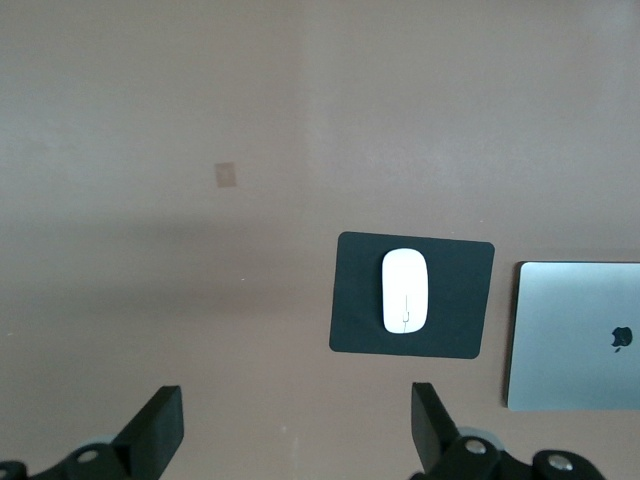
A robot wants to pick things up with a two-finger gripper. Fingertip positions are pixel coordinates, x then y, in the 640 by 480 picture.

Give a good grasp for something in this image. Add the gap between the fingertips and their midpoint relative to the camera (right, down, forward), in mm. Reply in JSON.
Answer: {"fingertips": [[374, 293], [433, 290]], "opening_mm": 78, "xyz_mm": [106, 63, 509]}

